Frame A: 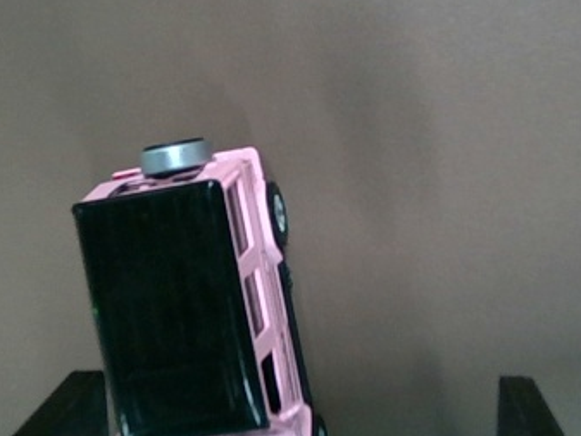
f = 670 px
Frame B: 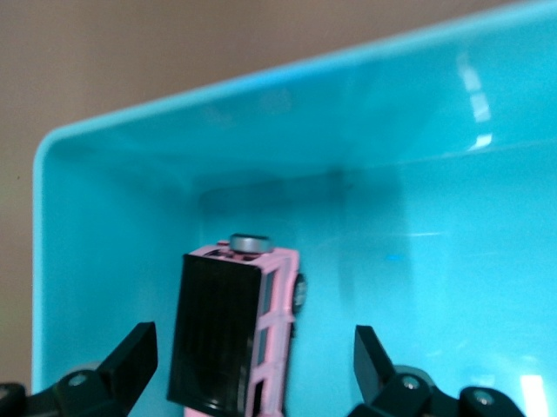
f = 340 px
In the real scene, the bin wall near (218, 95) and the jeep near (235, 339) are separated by 103 mm, point to point.
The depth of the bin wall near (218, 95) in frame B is 119 mm.
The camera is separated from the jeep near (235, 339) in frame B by 150 mm.
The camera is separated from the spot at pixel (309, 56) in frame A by 196 mm.
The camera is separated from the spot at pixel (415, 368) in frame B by 177 mm.
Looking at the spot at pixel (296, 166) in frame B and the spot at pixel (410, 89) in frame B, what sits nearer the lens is the spot at pixel (410, 89) in frame B.
